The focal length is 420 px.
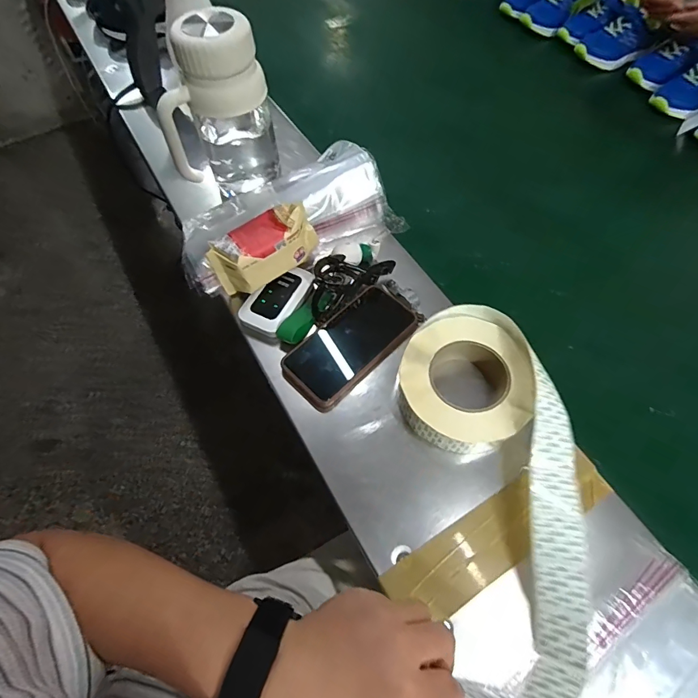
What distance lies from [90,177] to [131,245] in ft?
1.27

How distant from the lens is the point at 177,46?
0.45 meters

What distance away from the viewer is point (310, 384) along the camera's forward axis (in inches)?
18.44

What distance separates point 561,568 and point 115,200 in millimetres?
1666

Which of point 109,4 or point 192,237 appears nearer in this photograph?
point 192,237

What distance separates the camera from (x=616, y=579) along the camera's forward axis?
376 mm

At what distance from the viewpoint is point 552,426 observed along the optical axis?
15.17 inches

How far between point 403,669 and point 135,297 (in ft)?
4.72

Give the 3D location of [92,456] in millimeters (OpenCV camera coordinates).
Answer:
(-711, 297, 1164)

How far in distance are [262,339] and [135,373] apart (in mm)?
934

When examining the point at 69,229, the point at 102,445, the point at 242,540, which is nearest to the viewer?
the point at 242,540

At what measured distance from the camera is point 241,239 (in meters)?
0.49

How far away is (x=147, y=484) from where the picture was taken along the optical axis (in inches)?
44.20

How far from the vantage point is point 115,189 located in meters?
1.47

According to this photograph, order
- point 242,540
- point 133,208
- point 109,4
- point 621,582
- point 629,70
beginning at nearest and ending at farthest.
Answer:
point 621,582 < point 109,4 < point 629,70 < point 242,540 < point 133,208

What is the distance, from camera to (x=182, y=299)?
125.0 centimetres

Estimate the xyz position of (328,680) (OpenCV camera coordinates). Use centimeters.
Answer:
(-1.1, 17.8, 22.6)

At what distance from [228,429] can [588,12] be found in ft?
4.04

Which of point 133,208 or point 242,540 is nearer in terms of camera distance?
point 242,540

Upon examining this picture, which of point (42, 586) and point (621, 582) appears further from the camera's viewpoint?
point (621, 582)

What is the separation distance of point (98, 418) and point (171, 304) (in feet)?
1.28

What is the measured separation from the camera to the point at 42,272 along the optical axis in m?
1.48

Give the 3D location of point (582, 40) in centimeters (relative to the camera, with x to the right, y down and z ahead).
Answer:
(44.5, -58.7, 80.1)
